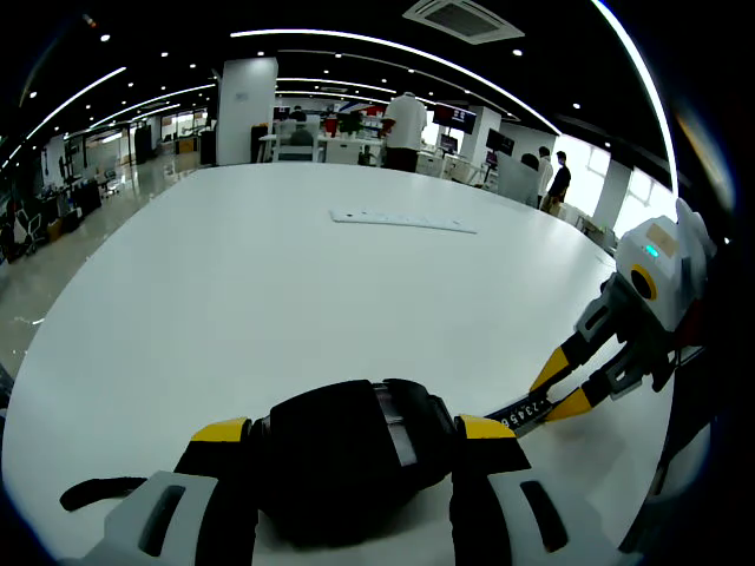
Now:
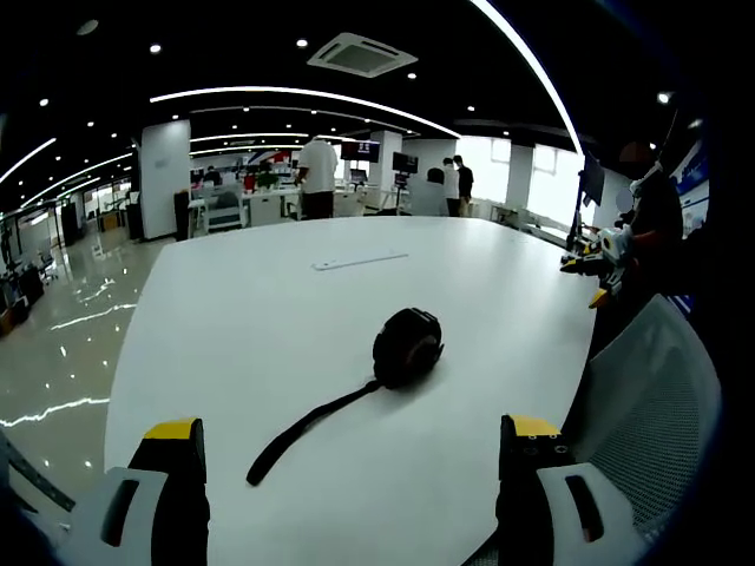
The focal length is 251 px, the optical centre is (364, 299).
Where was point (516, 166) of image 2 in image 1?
[610, 183]
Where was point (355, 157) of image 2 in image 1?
[448, 123]
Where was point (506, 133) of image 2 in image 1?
[607, 145]
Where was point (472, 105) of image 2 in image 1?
[577, 102]
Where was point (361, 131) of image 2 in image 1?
[459, 102]
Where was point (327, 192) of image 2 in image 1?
[410, 150]
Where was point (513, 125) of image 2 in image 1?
[615, 138]
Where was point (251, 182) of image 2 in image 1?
[333, 125]
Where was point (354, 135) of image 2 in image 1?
[451, 103]
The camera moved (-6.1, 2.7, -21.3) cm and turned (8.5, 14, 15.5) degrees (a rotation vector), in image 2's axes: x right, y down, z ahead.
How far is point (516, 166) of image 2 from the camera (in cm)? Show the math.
In image 1: (610, 183)
Lens distortion: too large to triangulate
Estimated depth: about 423.3 cm
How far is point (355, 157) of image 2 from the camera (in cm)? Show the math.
In image 1: (448, 123)
Lens distortion: too large to triangulate
Estimated depth: about 432.0 cm
